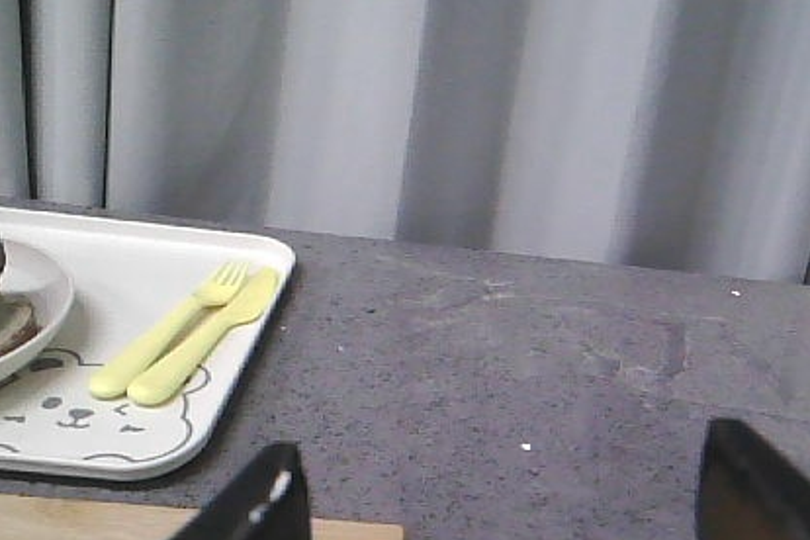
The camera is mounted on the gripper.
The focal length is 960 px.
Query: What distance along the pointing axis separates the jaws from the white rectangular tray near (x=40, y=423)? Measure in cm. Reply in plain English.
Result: The approach depth from the fingertips to the white rectangular tray near (x=40, y=423) is about 32.0 cm.
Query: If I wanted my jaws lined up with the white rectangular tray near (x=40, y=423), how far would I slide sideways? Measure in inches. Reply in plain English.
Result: To line the gripper up with the white rectangular tray near (x=40, y=423), it needs to move 9.1 in to the left.
